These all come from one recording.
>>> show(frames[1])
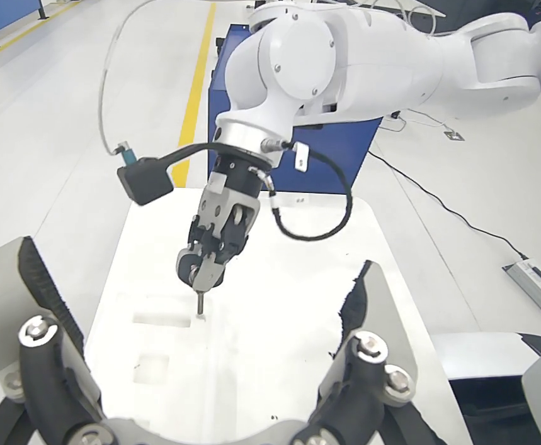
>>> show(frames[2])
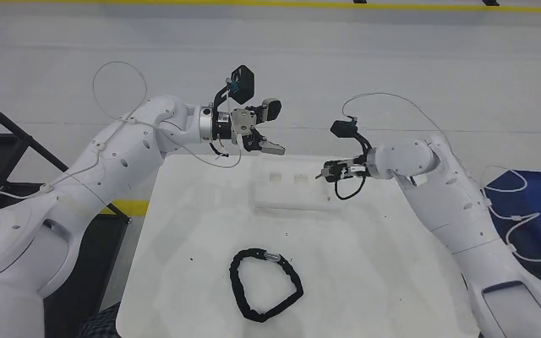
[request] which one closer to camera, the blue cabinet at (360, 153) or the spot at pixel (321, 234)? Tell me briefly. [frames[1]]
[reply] Pretty sure it's the spot at pixel (321, 234).
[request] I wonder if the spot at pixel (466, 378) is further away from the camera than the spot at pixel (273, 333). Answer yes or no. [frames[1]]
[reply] yes
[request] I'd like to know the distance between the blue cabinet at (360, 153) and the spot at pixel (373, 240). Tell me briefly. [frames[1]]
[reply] 9.3 inches
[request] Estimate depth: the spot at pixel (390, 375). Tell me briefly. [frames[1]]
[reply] Roughly 3.3 inches from the viewpoint.
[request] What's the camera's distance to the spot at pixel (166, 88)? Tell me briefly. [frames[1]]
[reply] Somewhere near 102.0 inches.
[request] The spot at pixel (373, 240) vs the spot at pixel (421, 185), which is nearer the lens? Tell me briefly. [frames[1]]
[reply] The spot at pixel (373, 240) is the nearer one.
